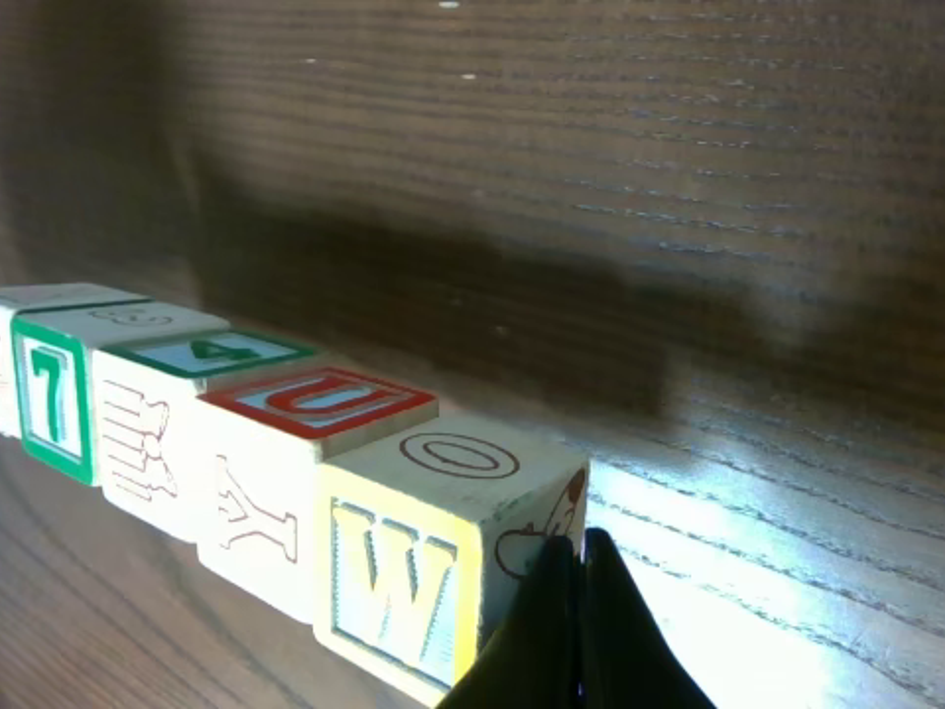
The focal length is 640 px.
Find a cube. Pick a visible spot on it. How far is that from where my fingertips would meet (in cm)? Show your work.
Where the fingertips would meet: pixel (557, 586), depth: about 9.5 cm
Cube: pixel (443, 501), depth: about 8.4 cm
Ahead = object depth - fingertip depth = 8.4 - 9.5 = -1.1 cm
Right of the fingertips: about -1.5 cm
Down from the fingertips: about -1.5 cm
Straight-line distance = sqrt(ahead^2 + right^2 + down^2) = sqrt((-1.1)^2 + (-1.5)^2 + (-1.5)^2) = 2.4 cm
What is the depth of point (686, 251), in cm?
12.8
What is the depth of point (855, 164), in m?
0.11
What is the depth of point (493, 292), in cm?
14.9
